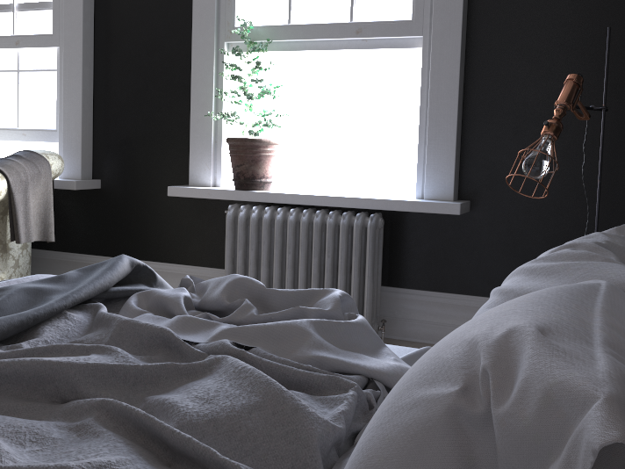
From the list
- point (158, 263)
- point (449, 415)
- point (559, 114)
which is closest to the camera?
point (449, 415)

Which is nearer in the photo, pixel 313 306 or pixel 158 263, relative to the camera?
pixel 313 306

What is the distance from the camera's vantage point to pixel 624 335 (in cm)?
119

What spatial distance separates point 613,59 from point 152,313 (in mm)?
3270

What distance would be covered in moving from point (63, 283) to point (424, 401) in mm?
1652

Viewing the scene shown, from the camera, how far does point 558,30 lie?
4540 millimetres

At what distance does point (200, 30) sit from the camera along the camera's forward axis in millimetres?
5244

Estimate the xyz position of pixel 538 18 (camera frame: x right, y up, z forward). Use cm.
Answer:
(132, 126, 458)

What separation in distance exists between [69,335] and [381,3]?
11.0 ft

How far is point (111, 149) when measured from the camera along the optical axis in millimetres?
5774

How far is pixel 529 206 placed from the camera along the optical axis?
15.4 feet

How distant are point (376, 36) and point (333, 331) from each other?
3.20m

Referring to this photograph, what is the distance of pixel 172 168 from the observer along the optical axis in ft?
18.3

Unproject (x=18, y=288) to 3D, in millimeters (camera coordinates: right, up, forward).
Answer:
(-882, -162, 2305)

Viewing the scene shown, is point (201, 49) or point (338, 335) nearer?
point (338, 335)

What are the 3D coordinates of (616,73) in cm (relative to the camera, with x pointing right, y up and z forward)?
(171, 91, 445)

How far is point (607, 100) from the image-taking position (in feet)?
14.7

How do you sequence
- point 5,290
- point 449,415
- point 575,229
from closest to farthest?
point 449,415, point 5,290, point 575,229

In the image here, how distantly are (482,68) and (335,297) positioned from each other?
9.63 feet

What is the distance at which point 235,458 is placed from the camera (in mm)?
1399

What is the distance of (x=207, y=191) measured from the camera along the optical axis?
16.9 ft

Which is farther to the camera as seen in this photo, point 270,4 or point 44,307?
point 270,4

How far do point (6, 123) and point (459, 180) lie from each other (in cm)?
362
